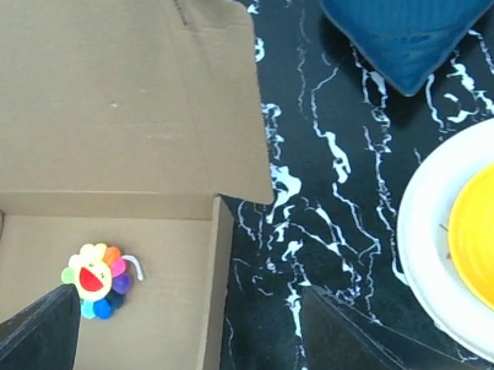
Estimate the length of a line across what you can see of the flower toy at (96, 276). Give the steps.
True size ≈ 6.8 cm
Endpoints: (71, 256), (124, 298)
Size in the image = √((124 - 71)² + (298 - 256)²) = 68 px
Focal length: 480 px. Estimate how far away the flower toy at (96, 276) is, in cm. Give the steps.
Depth = focal length · true size / size in the image = 480 · 6.8 / 68 = 48.0 cm
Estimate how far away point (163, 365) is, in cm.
42.9
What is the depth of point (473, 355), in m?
0.37
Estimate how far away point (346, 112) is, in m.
0.45
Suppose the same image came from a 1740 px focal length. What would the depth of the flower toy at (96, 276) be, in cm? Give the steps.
Depth = focal length · true size / size in the image = 1740 · 6.8 / 68 = 174.0 cm
